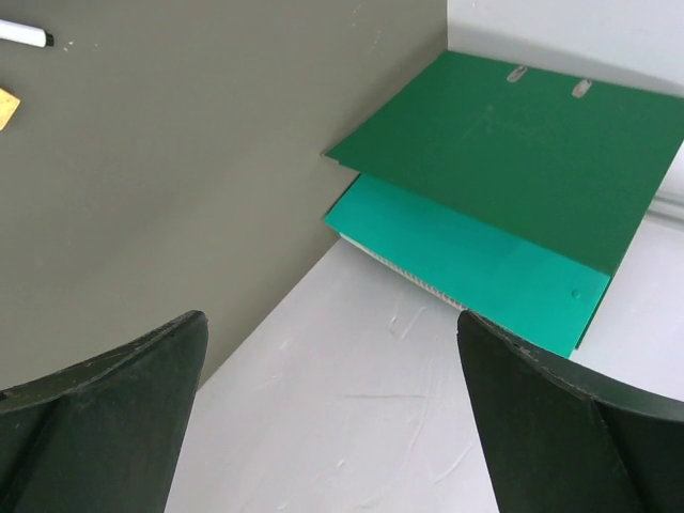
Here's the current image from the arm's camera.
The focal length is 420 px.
deeper object, the point at column 150, row 92 vs the green folders at column 513, row 150: The green folders at column 513, row 150
the point at column 174, row 490 distance from viewpoint: 47.5 cm
the point at column 370, row 169/the point at column 596, row 261 farther from lens: The point at column 370, row 169
depth at the point at column 284, row 436: 48.8 cm
the green folders at column 513, row 150 → the point at column 53, row 159 length: 41.4 cm
